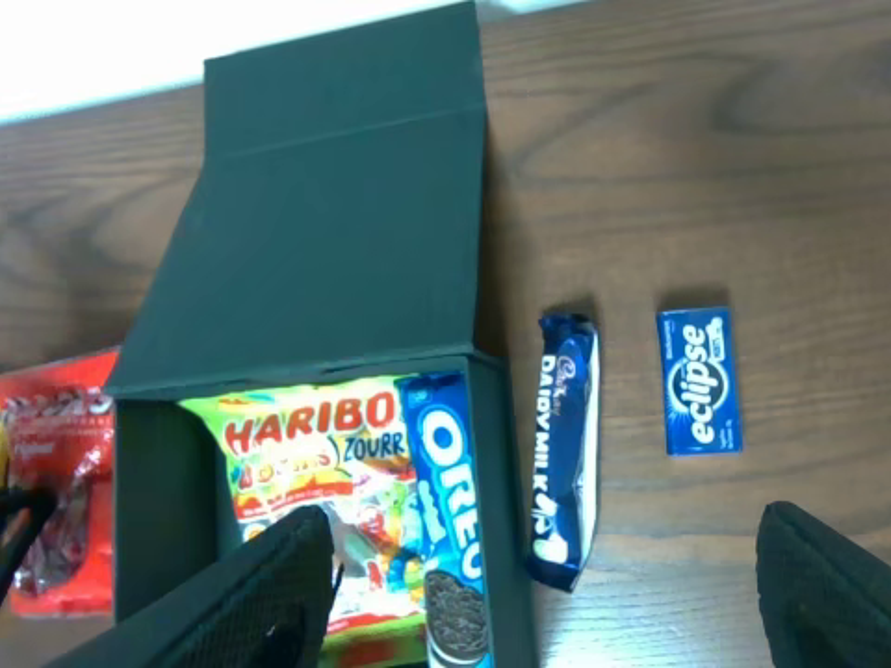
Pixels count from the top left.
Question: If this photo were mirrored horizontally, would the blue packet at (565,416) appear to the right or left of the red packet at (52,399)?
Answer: left

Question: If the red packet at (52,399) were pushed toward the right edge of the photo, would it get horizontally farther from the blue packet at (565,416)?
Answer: no

